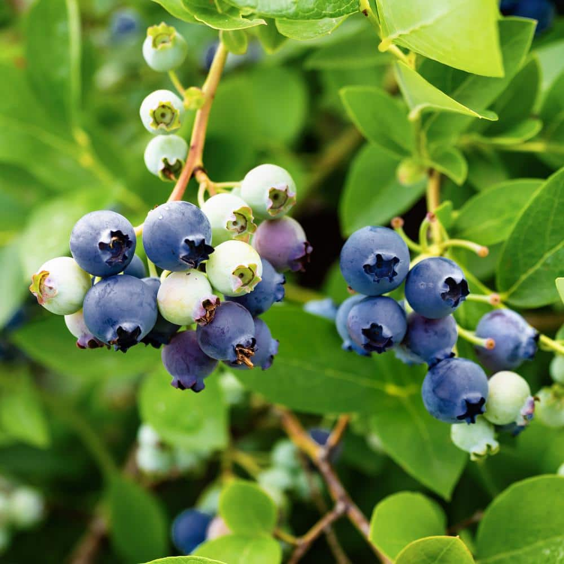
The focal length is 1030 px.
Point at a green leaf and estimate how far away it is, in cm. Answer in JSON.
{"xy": [430, 96], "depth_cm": 23.5}
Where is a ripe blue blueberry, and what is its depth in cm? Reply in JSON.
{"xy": [120, 311], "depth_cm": 20.7}
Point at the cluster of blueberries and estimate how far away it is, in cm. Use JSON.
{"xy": [436, 336], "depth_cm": 23.3}
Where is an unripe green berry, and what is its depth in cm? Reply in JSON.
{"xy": [60, 286], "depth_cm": 21.3}
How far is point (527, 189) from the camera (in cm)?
27.3
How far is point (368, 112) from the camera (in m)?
0.283
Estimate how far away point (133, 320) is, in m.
0.208
